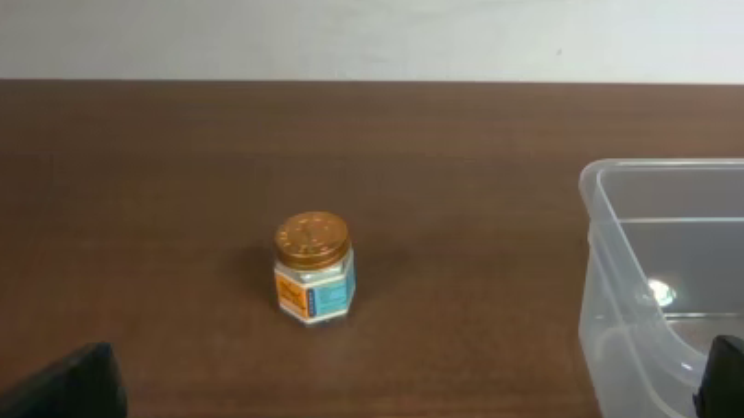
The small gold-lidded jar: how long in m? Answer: 0.061 m
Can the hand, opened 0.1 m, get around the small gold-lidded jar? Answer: yep
